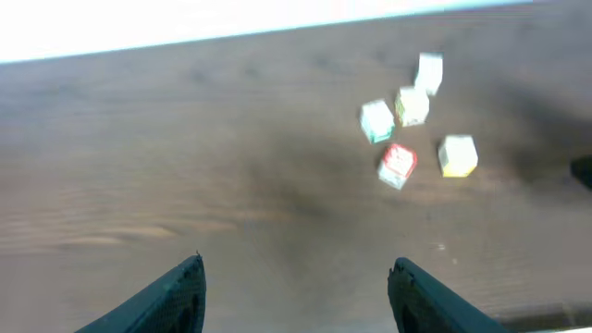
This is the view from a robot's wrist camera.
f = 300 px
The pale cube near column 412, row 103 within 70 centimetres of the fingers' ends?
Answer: Yes.
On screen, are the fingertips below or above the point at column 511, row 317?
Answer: Above.
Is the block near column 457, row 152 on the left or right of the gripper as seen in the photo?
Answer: Right.
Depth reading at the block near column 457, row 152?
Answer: 34.6 centimetres.
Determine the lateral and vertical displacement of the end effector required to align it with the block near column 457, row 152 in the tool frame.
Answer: Right: 18.5 centimetres / down: 6.5 centimetres.
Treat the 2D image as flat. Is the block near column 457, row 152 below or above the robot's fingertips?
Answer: Above.
